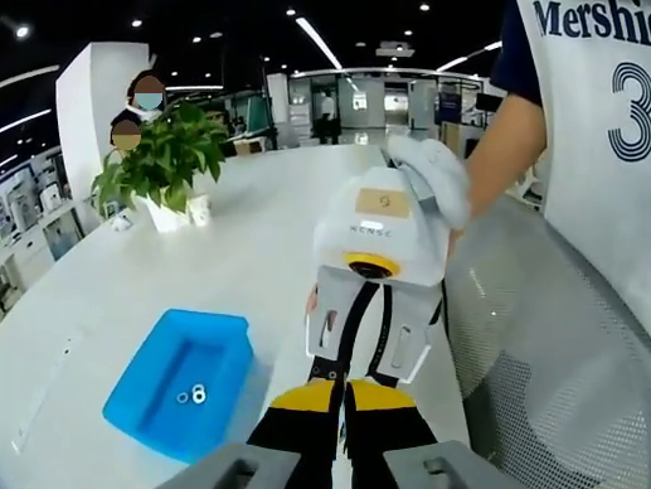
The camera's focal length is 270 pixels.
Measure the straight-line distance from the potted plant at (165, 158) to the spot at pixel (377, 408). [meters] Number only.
0.600
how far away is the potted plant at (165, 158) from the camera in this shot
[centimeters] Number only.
48.4
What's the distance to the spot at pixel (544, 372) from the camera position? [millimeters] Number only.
185
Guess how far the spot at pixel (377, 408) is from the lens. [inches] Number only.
3.2
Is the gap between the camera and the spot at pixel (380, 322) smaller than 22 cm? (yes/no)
no
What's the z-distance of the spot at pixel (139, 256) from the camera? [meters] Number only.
0.543
